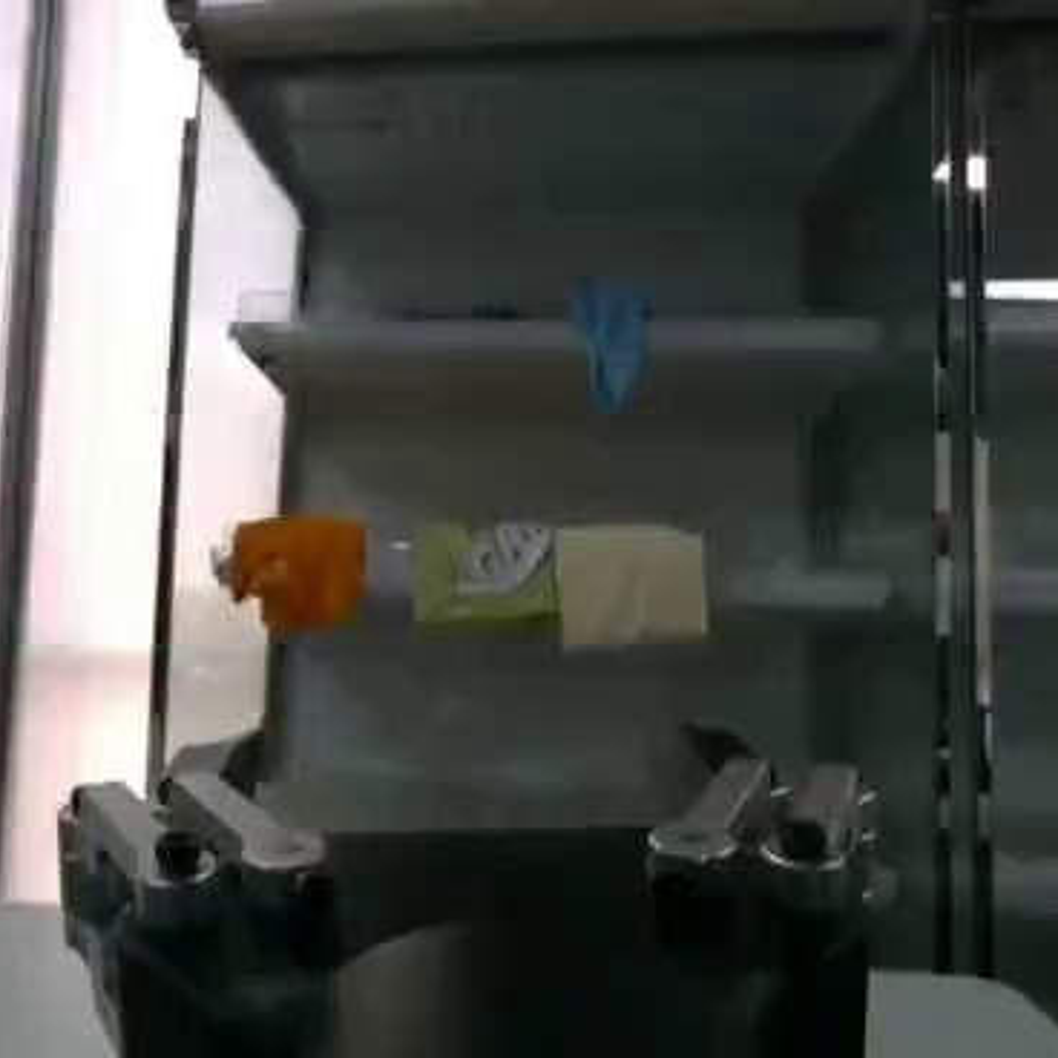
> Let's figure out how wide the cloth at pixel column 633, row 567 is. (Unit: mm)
192 millimetres
